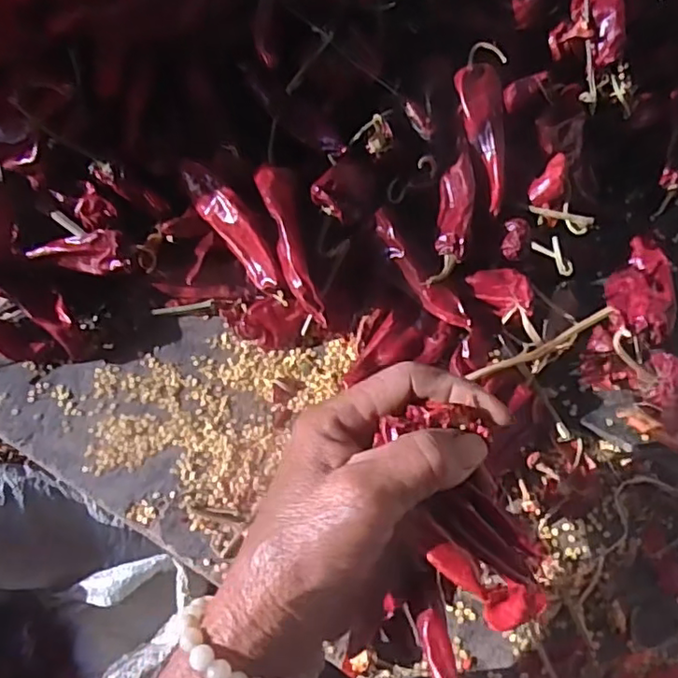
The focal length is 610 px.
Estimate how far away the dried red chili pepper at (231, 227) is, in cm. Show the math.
Endpoints: (185, 160), (283, 286)
Actual span: about 9.9 cm
Span in pixels = sqrt((283 - 185)^2 + (286 - 160)^2) = 160 px
Depth = focal length * actual span / span in pixels = 610 * 9.9 / 160 = 37.7 cm
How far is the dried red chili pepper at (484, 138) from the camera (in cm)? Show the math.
Endpoints: (492, 44), (489, 212)
Actual span: about 10.7 cm
Span in pixels = sqrt((492 - 489)^2 + (212 - 44)^2) = 168 px
Depth = focal length * actual span / span in pixels = 610 * 10.7 / 168 = 38.9 cm
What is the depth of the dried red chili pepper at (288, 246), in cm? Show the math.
Endpoints: (273, 166), (323, 327)
Actual span: about 10.0 cm
Span in pixels = sqrt((323 - 273)^2 + (327 - 166)^2) = 169 px
Depth = focal length * actual span / span in pixels = 610 * 10.0 / 169 = 36.1 cm
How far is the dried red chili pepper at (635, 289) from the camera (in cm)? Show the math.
Endpoints: (639, 236), (639, 334)
Actual span: about 6.2 cm
Span in pixels = 334 - 236 = 98 px
Depth = focal length * actual span / span in pixels = 610 * 6.2 / 98 = 38.6 cm
